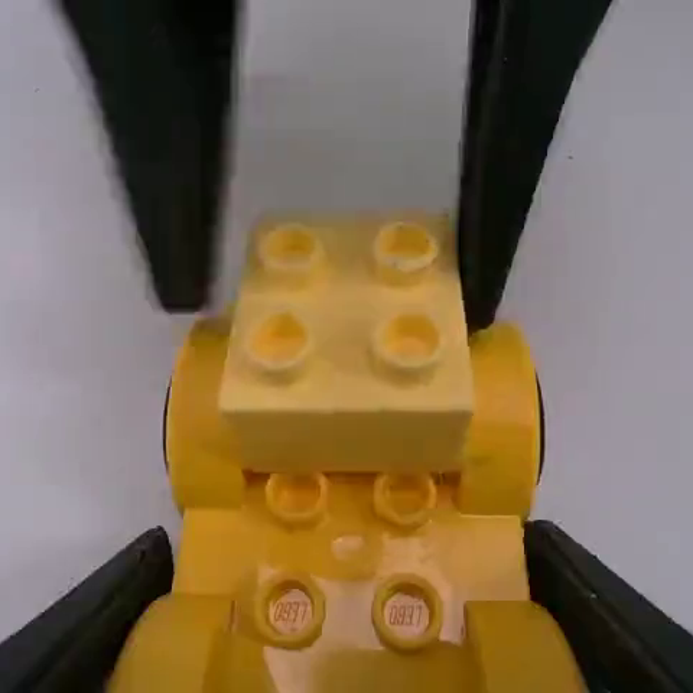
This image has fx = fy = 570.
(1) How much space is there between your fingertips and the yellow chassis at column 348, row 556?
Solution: approx. 0.012 meters
